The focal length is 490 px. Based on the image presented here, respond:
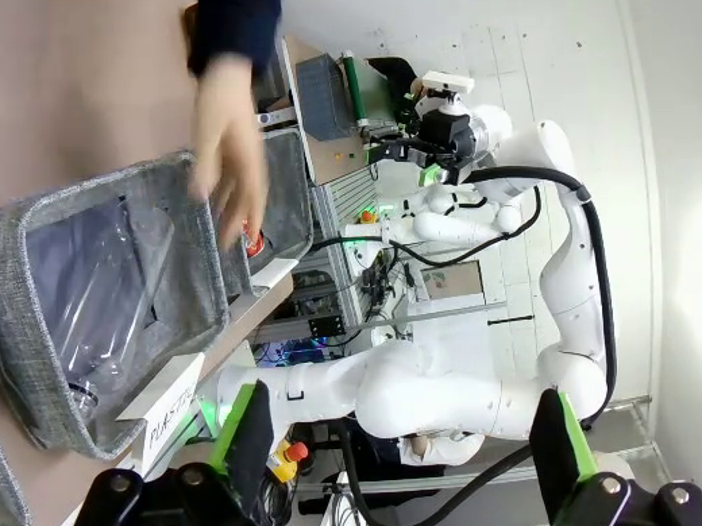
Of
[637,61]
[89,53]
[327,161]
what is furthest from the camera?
[637,61]

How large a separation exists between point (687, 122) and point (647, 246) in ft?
3.361

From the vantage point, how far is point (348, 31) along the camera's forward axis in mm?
3098

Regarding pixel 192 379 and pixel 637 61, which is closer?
pixel 192 379

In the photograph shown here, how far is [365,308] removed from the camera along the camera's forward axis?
7.084 ft

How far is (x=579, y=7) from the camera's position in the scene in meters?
2.668

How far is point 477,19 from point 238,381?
9.390ft

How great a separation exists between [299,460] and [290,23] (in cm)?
305.6

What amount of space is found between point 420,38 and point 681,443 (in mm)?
3323

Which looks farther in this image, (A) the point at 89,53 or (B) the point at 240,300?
(B) the point at 240,300

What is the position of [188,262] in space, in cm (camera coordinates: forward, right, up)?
(57.6, -19.9, 0.2)

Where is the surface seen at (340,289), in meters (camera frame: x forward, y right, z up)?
(2.050, -0.043, -0.110)

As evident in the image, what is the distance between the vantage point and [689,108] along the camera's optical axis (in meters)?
2.164

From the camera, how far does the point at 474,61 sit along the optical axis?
294.8cm

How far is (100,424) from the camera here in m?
0.416

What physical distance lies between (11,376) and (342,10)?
129.67 inches

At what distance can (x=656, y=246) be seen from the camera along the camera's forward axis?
2.947 m

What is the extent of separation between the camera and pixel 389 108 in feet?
7.423

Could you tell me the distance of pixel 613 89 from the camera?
275.9cm

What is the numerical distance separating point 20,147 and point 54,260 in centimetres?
12.0

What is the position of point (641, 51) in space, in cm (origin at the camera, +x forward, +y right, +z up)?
(254.4, 184.2, 137.5)

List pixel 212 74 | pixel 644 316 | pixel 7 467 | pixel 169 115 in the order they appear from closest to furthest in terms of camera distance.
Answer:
pixel 7 467, pixel 212 74, pixel 169 115, pixel 644 316

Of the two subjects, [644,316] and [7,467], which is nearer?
[7,467]
